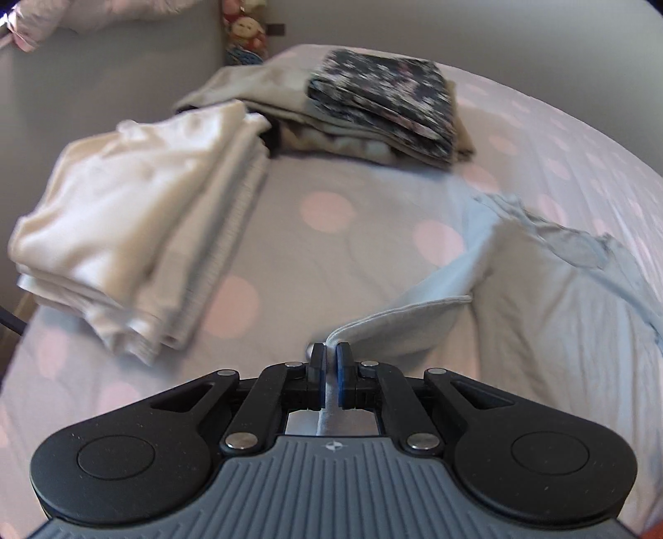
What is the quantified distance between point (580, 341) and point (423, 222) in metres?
0.272

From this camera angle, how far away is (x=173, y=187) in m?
0.234

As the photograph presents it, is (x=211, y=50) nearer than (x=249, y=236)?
No

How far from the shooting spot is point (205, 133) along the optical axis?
28.4 cm

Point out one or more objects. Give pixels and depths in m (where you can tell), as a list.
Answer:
- folded dark floral garment (385, 103): 0.364 m
- sleeve (398, 327)
- bed (323, 248): 0.352 m

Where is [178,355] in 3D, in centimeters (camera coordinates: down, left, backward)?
(8.2, 15.8, -27.2)

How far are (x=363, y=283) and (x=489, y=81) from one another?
3.002ft

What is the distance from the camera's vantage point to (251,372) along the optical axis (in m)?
0.271

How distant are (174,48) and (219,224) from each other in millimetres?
1406

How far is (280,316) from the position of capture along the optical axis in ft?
0.998

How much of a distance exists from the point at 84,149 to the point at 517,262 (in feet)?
1.866

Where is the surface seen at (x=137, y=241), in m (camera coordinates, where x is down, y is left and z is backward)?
(-0.024, 0.150, -0.197)

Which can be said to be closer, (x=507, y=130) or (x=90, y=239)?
(x=90, y=239)

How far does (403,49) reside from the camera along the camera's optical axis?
129.6 centimetres

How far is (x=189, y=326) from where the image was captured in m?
0.265

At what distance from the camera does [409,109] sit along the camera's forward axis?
365 millimetres

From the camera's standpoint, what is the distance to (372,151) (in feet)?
1.364

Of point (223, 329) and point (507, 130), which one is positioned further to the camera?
point (507, 130)
